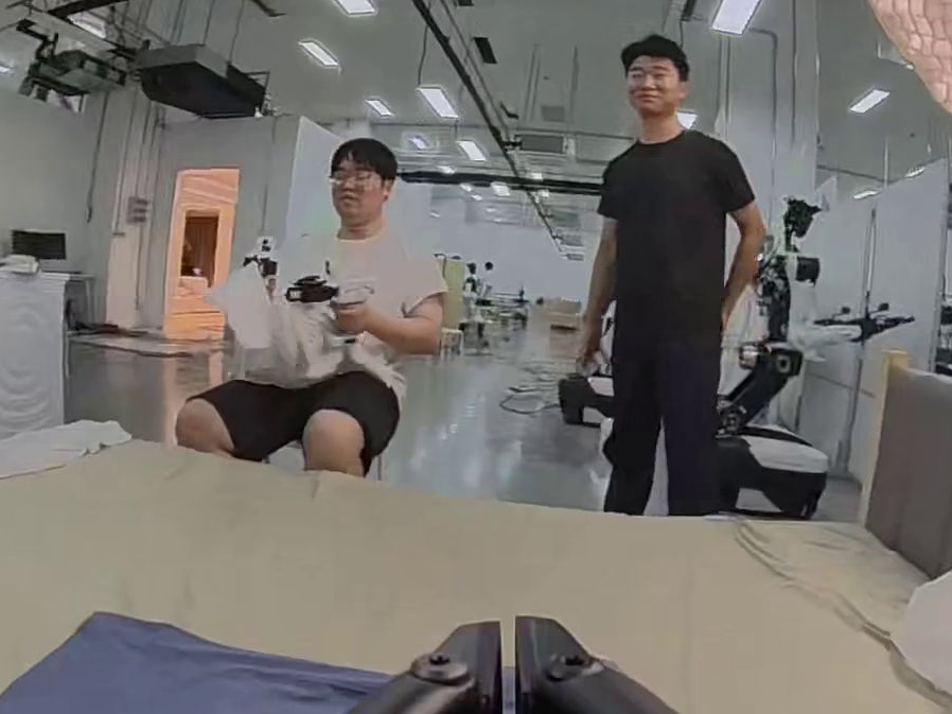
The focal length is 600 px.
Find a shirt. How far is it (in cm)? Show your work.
Location: (668, 196)
Opposite edges: (674, 339), (677, 135)
Apparent span = sqrt((677 - 674)^2 + (339 - 135)^2) = 204 px
Physical span: about 65.9 cm
Distance = focal length * physical span / apparent span = 600 * 65.9 / 204 = 193.8 cm
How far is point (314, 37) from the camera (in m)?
7.020
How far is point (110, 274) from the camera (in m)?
6.618
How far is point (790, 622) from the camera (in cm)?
76.0
